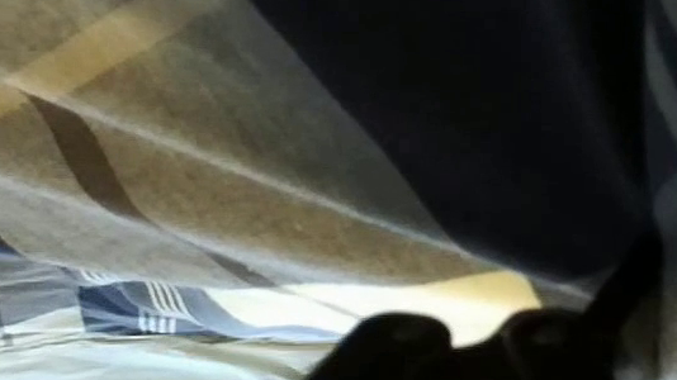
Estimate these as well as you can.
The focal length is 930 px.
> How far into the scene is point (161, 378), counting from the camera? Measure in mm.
Approximately 1234 millimetres.
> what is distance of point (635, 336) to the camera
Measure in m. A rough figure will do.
Around 0.13 metres.
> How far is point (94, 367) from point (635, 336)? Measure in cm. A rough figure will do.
~111 centimetres
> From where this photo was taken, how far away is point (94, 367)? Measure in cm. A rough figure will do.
Somewhere near 117 centimetres.
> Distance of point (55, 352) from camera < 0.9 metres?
no
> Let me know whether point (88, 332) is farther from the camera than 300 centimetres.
no
